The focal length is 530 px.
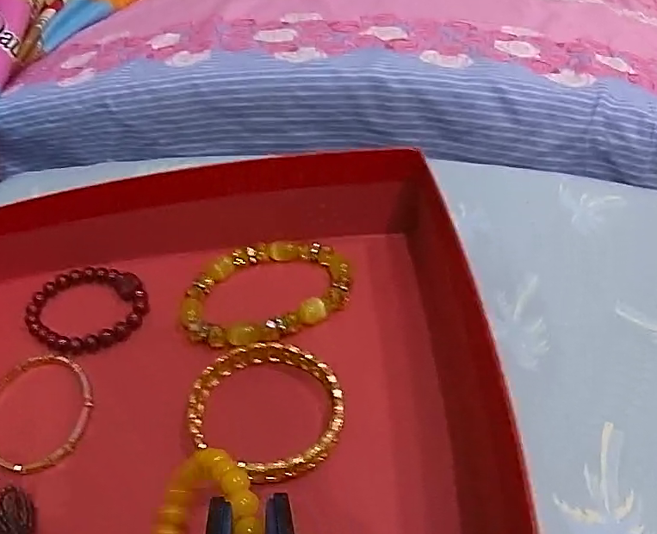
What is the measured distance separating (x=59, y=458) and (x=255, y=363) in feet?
0.285

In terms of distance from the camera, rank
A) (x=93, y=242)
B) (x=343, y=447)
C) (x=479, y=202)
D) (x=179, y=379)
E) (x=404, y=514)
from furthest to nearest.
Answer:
(x=479, y=202)
(x=93, y=242)
(x=179, y=379)
(x=343, y=447)
(x=404, y=514)

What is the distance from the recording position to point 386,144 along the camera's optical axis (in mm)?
359

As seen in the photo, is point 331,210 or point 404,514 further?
point 331,210

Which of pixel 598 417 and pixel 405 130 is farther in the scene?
pixel 405 130

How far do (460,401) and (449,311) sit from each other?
0.110ft

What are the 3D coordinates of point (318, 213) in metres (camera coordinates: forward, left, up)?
(0.253, 0.004, 0.026)

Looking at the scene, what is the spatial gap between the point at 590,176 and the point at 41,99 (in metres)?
0.425

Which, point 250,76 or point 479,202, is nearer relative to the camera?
point 479,202

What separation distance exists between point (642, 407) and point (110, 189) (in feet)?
0.823

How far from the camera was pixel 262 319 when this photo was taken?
8.88 inches

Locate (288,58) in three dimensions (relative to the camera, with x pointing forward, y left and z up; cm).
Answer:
(37.4, 2.5, 15.6)

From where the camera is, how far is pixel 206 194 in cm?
24.4

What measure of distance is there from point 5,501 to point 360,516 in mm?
129

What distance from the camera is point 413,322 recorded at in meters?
0.219

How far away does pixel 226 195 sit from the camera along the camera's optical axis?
245 mm

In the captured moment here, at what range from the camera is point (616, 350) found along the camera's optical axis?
8.01 inches

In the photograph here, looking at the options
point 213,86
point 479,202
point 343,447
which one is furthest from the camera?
point 213,86

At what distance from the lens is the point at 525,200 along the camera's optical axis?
284 millimetres

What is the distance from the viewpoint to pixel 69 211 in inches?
9.55

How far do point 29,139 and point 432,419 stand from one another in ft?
1.322

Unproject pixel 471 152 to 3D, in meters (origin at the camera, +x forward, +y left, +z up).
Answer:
(0.345, -0.096, 0.079)

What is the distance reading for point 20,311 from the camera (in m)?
0.244
